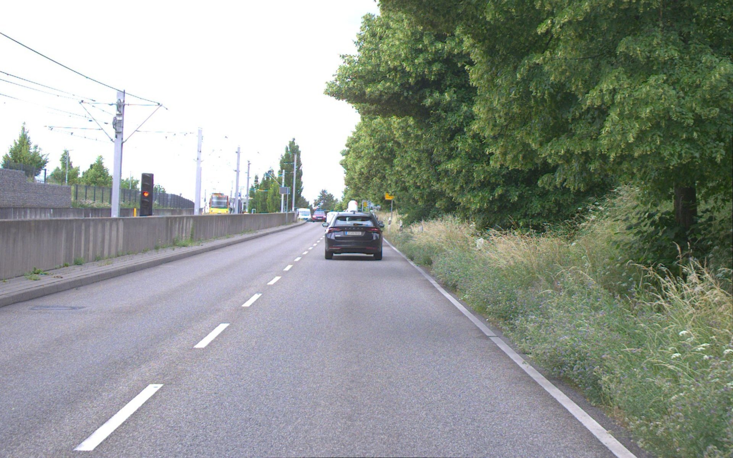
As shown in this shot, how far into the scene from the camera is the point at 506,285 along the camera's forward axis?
19265 mm

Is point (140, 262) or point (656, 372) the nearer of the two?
point (656, 372)

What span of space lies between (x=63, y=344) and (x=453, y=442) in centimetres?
711

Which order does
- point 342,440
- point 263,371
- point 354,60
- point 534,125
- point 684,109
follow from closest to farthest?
point 342,440
point 263,371
point 684,109
point 534,125
point 354,60

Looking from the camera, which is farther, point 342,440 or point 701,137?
point 701,137

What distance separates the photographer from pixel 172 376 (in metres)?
11.9

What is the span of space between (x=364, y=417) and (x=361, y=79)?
2128 cm

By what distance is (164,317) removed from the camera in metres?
18.1

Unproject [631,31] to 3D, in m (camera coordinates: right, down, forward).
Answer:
(3.24, -2.32, 15.86)

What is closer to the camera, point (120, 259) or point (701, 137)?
point (701, 137)

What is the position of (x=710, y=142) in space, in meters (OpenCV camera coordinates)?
(3.77, -0.88, 14.24)

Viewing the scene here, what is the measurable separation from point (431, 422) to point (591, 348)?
64.9 inches

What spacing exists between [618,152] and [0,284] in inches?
450

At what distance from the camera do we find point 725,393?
7040mm

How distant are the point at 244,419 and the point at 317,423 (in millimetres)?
557

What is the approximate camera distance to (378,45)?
1199 inches

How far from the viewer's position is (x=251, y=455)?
26.9 feet

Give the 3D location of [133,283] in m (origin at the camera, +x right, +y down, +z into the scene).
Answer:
(-4.59, 1.18, 26.07)

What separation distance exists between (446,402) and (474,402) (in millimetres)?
226

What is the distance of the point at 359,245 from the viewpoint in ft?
127

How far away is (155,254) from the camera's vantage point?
35642mm

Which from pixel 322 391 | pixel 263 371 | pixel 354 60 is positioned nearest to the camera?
pixel 322 391

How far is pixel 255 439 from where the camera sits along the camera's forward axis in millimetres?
8753
